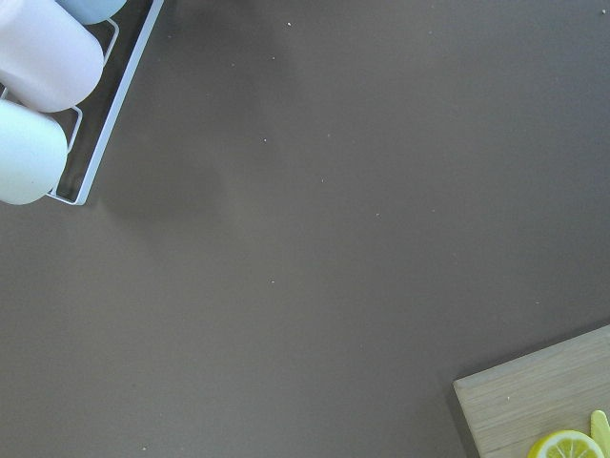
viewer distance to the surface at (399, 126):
41 cm
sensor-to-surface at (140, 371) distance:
43 cm
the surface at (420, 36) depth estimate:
41 cm
